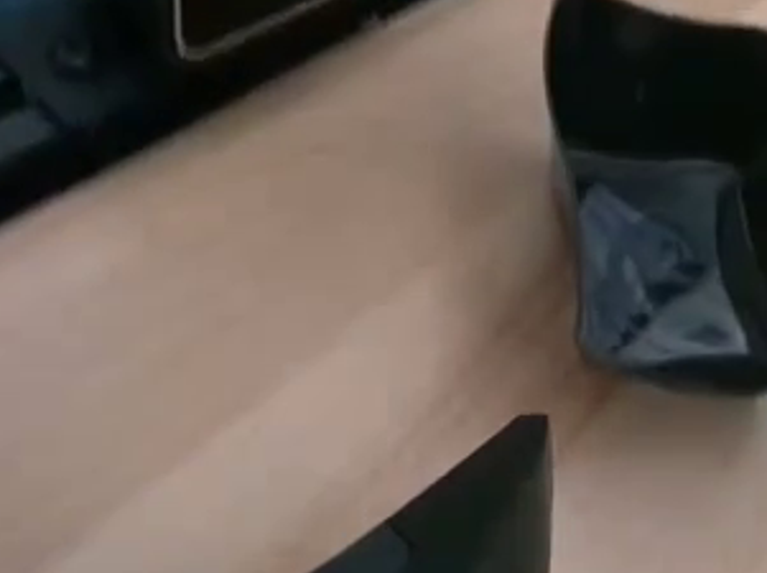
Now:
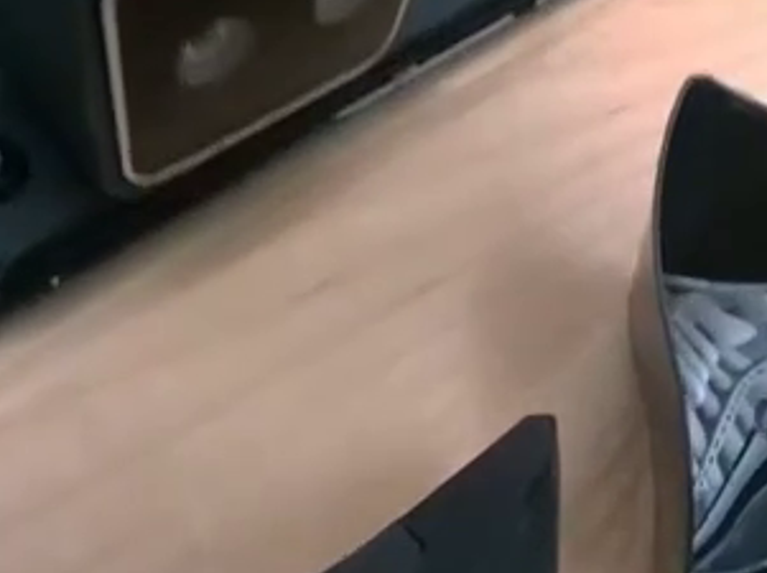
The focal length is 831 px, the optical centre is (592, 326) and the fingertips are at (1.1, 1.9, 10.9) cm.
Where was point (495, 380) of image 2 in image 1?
[448, 227]
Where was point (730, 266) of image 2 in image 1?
[625, 145]
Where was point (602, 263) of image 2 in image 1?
[528, 146]
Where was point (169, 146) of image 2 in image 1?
[209, 27]
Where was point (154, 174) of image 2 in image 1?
[199, 48]
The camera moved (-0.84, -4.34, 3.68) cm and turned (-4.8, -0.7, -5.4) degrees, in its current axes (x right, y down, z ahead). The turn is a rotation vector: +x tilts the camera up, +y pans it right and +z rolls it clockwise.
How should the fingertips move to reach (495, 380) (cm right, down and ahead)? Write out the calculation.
Same point in image 1: (448, 227)
Lens distortion: small
Corrected for the turn = (448, 227) rotated by (4.8, 0.7, 5.4) degrees = (470, 143)
Disparity in y = 143 - 380 = -237 px
Pixels from centre = 143 - 326 = -183 px
Depth = (focal length * move down - pixels from centre * move ahead) / disparity = (831 * (-4.34) - (-183) * 3.68) / (-237) = (-3606.54 - (-673.44)) / (-237) = -2933.1 / (-237) = 12.4 cm
Right of the camera = (x - centre x) * depth / focal length = (495 - 592) * 12.4 / 831 = -1.4 cm
Down from the camera = (y - centre y) * depth / focal length = (380 - 326) * 12.4 / 831 = 0.8 cm
Offset = (right, down, depth) - fingertips = (-1.4, 0.8, 12.4) - (1.1, 1.9, 10.9) = (-2.5, -1.1, 1.5) cm
Would closing now pinch that exact spot? no
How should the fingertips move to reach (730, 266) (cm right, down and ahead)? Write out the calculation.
Same point in image 1: (625, 145)
Lens distortion: small
Corrected for the turn = (625, 145) rotated by (4.8, 0.7, 5.4) degrees = (657, 75)
Disparity in y = 75 - 266 = -191 px
Pixels from centre = 75 - 326 = -251 px
Depth = (focal length * move down - pixels from centre * move ahead) / disparity = (831 * (-4.34) - (-251) * 3.68) / (-191) = (-3606.54 - (-923.68)) / (-191) = -2682.86 / (-191) = 14.0 cm
Right of the camera = (x - centre x) * depth / focal length = (730 - 592) * 14.0 / 831 = 2.3 cm
Down from the camera = (y - centre y) * depth / focal length = (266 - 326) * 14.0 / 831 = -1.0 cm
Offset = (right, down, depth) - fingertips = (2.3, -1.0, 14.0) - (1.1, 1.9, 10.9) = (1.2, -2.9, 3.1) cm
Would closing now pinch that exact spot? no
